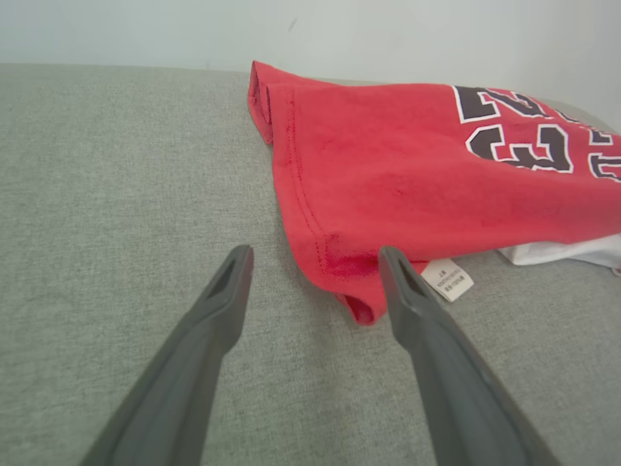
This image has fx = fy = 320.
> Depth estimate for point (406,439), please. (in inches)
around 4.9 inches
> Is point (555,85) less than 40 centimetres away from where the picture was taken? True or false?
false
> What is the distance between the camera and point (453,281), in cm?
around 17.8 centimetres
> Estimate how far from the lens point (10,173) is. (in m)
around 0.160 metres
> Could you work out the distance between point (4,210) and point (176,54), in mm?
around 382 millimetres
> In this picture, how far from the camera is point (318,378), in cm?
around 13.0 centimetres
